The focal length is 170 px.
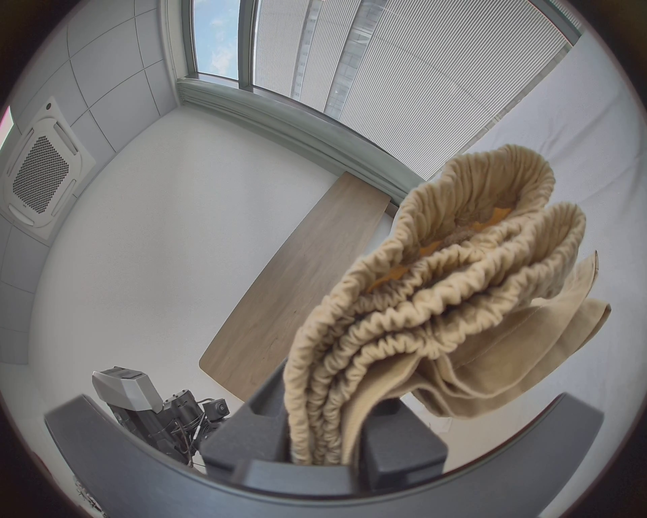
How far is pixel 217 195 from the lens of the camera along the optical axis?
979 mm

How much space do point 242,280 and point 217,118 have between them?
153.4 cm

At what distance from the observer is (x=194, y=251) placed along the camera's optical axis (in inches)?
33.47

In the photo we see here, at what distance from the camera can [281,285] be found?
86.1 centimetres

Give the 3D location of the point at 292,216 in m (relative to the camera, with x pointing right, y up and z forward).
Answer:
(-0.186, 0.266, 1.057)

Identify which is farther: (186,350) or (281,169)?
(281,169)

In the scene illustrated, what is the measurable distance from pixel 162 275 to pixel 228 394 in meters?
0.722

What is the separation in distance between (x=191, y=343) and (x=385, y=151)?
158.1 centimetres

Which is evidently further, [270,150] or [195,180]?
[270,150]

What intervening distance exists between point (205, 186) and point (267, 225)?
524 mm

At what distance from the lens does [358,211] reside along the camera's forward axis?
1.077 m

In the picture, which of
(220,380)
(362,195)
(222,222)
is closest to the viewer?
(220,380)

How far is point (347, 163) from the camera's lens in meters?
1.092

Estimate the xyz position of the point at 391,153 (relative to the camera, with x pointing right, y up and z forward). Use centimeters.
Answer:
(44.7, 68.4, 98.5)

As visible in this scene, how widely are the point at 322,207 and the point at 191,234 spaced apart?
805 mm

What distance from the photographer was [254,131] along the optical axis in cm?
119.9

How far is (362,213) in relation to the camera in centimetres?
107.7

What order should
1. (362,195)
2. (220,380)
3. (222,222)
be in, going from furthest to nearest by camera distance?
1. (362,195)
2. (222,222)
3. (220,380)

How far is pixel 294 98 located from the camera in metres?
1.006

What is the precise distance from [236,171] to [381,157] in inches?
38.07

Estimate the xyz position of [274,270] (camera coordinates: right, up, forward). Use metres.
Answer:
(-0.246, -0.056, 0.879)

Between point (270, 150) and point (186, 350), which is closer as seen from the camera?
point (186, 350)

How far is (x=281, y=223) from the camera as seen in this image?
1.026m
